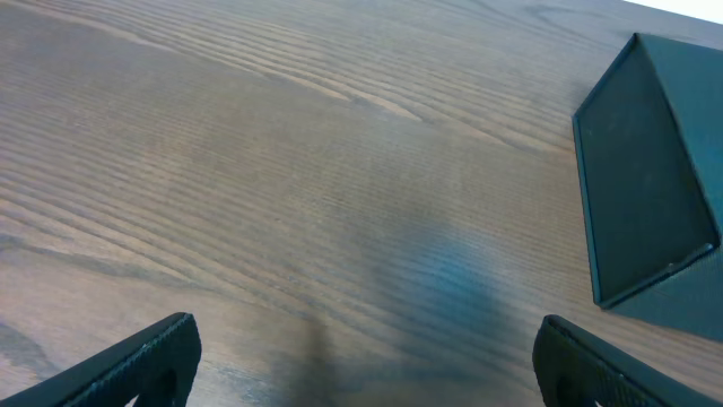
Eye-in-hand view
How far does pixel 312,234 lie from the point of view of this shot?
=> around 230 mm
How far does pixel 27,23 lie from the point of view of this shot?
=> around 319 mm
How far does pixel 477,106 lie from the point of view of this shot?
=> around 321 mm
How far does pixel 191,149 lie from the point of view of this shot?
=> around 258 mm
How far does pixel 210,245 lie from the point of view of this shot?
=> around 218 mm
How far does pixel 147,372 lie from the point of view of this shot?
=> around 75 mm
